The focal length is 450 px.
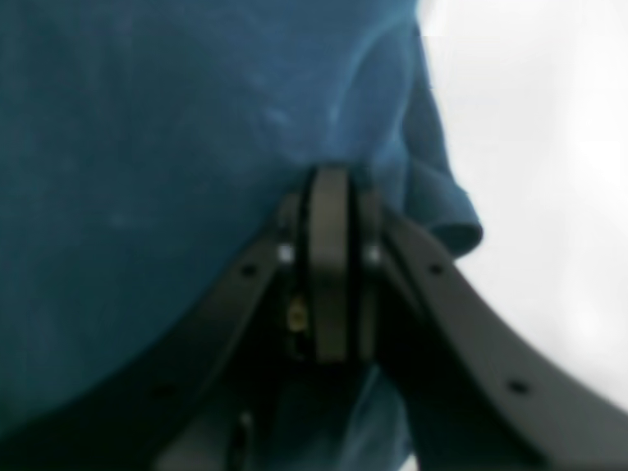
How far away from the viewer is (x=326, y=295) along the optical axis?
0.09 metres

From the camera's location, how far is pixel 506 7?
0.14m

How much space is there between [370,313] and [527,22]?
0.11 meters

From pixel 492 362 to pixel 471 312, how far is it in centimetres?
1.1

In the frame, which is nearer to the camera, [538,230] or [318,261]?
[318,261]

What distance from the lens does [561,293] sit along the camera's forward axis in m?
0.12

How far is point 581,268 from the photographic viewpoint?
0.12 m

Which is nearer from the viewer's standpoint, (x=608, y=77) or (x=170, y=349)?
(x=170, y=349)

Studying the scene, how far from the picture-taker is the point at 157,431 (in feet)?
0.17

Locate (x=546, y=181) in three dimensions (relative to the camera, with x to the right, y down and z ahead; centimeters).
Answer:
(7.0, -1.6, 13.0)

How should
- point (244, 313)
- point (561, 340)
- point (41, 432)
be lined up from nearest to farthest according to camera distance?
point (41, 432) < point (244, 313) < point (561, 340)

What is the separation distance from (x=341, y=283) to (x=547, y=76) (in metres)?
0.10

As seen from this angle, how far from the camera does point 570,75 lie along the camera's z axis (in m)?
0.13

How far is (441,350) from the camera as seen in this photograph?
2.61 inches

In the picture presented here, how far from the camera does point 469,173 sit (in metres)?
0.14

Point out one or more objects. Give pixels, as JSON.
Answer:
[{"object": "T-shirt", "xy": [145, 136]}]

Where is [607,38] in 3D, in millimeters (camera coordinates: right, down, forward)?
(90, -61, 131)

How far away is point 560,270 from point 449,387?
8.1 centimetres
